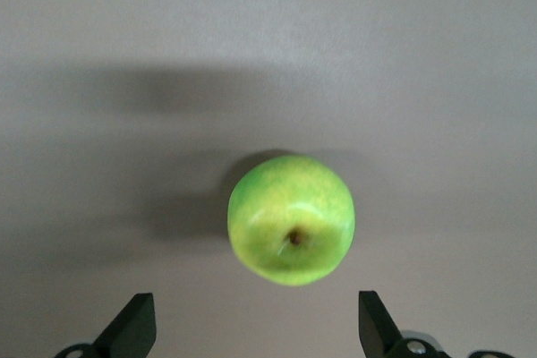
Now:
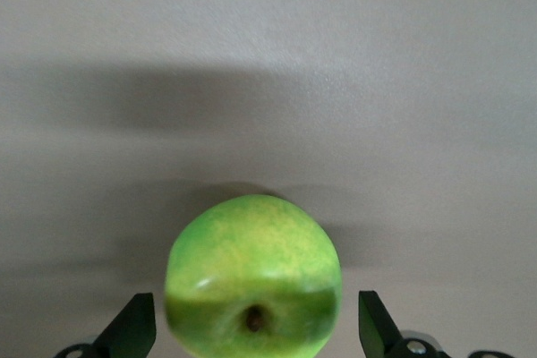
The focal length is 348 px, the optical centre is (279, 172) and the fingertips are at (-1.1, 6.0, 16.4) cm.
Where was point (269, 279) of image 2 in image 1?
[306, 207]
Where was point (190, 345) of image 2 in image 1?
[251, 258]
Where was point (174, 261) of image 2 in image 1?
[237, 200]
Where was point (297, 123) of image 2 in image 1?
[315, 103]
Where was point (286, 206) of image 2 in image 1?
[313, 160]
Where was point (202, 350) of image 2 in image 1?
[260, 260]
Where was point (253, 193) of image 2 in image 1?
[286, 154]
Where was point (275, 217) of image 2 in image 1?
[306, 166]
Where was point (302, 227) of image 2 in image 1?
[326, 174]
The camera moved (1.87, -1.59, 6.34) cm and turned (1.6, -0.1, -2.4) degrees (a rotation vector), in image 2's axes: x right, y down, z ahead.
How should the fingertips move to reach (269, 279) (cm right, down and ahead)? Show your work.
Match in image 1: (306, 207)
Lens distortion: small
Without the rotation = (306, 207) rotated by (-1.6, 0.1, 2.4) degrees = (305, 218)
Disparity in y = 218 - 279 = -61 px
Pixels from centre = 218 - 172 = 46 px
Depth = (focal length × move down - pixels from centre × move ahead) / disparity = (348 × (-1.59) - 46 × 6.34) / (-61) = (-553.32 - 291.64) / (-61) = -844.96 / (-61) = 13.9 cm
Right of the camera = (x - centre x) × depth / focal length = (269 - 279) × 13.9 / 348 = -0.4 cm
Down from the camera = (y - centre y) × depth / focal length = (279 - 172) × 13.9 / 348 = 4.3 cm
Offset = (right, down, depth) - fingertips = (-0.4, 4.3, 13.9) - (-1.1, 6.0, 16.4) = (0.7, -1.7, -2.5) cm
Would closing now pinch that exact spot? no
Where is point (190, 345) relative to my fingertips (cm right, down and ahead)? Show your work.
Match in image 1: (251, 258)
Lens distortion: small
Without the rotation = (251, 258) rotated by (-1.6, 0.1, 2.4) degrees = (248, 267)
Disparity in y = 267 - 345 = -78 px
Pixels from centre = 267 - 172 = 95 px
Depth = (focal length × move down - pixels from centre × move ahead) / disparity = (348 × (-1.59) - 95 × 6.34) / (-78) = (-553.32 - 602.3) / (-78) = -1155.62 / (-78) = 14.8 cm
Right of the camera = (x - centre x) × depth / focal length = (190 - 279) × 14.8 / 348 = -3.8 cm
Down from the camera = (y - centre y) × depth / focal length = (345 - 172) × 14.8 / 348 = 7.4 cm
Offset = (right, down, depth) - fingertips = (-3.8, 7.4, 14.8) - (-1.1, 6.0, 16.4) = (-2.7, 1.4, -1.6) cm
Would closing now pinch that exact spot? maybe
